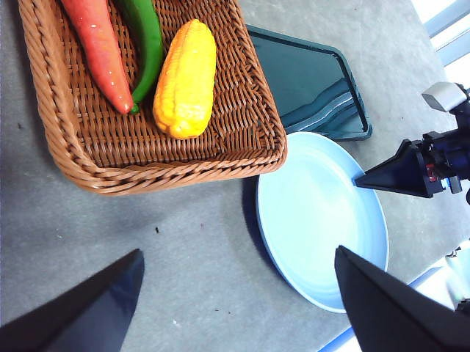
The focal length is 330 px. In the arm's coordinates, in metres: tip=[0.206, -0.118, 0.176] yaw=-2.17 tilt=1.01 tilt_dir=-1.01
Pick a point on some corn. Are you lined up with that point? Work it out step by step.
Corn: pixel (185, 77)
Spot straight below the gripper: (120, 314)
Error right in the picture ≈ 0.001 m
Error up in the picture ≈ 0.171 m
Picture right, in the arm's axes = (cos(yaw), sin(yaw)) = (cos(-2.17), sin(-2.17)) = (-0.564, -0.826)
Picture up, in the arm's axes = (-sin(yaw), cos(yaw)) = (0.826, -0.564)
Move = error right · picture right + error up · picture up = 0.001 · (-0.564, -0.826) + 0.171 · (0.826, -0.564) = (0.141, -0.097) m
Goal = tip + move = (0.206, -0.118) + (0.141, -0.097) = (0.347, -0.215) m
Length of the move = √(0.141² + (-0.097)²) = 0.171 m
Lined up (within 0.02 m)? 0.171 ≥ 0.02, so no
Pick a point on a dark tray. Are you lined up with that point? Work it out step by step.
Dark tray: pixel (308, 81)
Spot straight below the gripper: (120, 314)
Error right in the picture ≈ 0.205 m
Error up in the picture ≈ 0.326 m
Picture right, in the arm's axes = (cos(yaw), sin(yaw)) = (cos(-2.17), sin(-2.17)) = (-0.564, -0.826)
Picture up, in the arm's axes = (-sin(yaw), cos(yaw)) = (0.826, -0.564)
Move = error right · picture right + error up · picture up = 0.205 · (-0.564, -0.826) + 0.326 · (0.826, -0.564) = (0.154, -0.353) m
Goal = tip + move = (0.206, -0.118) + (0.154, -0.353) = (0.360, -0.471) m
Length of the move = √(0.154² + (-0.353)²) = 0.385 m
Lined up (within 0.02 m)? 0.385 ≥ 0.02, so no
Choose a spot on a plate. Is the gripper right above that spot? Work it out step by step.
Plate: pixel (316, 213)
Spot straight below the gripper: (120, 314)
Error right in the picture ≈ 0.204 m
Error up in the picture ≈ 0.125 m
Picture right, in the arm's axes = (cos(yaw), sin(yaw)) = (cos(-2.17), sin(-2.17)) = (-0.564, -0.826)
Picture up, in the arm's axes = (-sin(yaw), cos(yaw)) = (0.826, -0.564)
Move = error right · picture right + error up · picture up = 0.204 · (-0.564, -0.826) + 0.125 · (0.826, -0.564) = (-0.012, -0.239) m
Goal = tip + move = (0.206, -0.118) + (-0.012, -0.239) = (0.194, -0.357) m
Length of the move = √((-0.012)² + (-0.239)²) = 0.239 m
Lined up (within 0.02 m)? 0.239 ≥ 0.02, so no
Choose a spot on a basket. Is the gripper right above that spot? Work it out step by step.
Basket: pixel (162, 157)
Spot straight below the gripper: (120, 314)
Error right in the picture ≈ 0.007 m
Error up in the picture ≈ 0.127 m
Picture right, in the arm's axes = (cos(yaw), sin(yaw)) = (cos(-2.17), sin(-2.17)) = (-0.564, -0.826)
Picture up, in the arm's axes = (-sin(yaw), cos(yaw)) = (0.826, -0.564)
Move = error right · picture right + error up · picture up = 0.007 · (-0.564, -0.826) + 0.127 · (0.826, -0.564) = (0.101, -0.077) m
Goal = tip + move = (0.206, -0.118) + (0.101, -0.077) = (0.307, -0.195) m
Length of the move = √(0.101² + (-0.077)²) = 0.127 m
Lined up (within 0.02 m)? 0.127 ≥ 0.02, so no
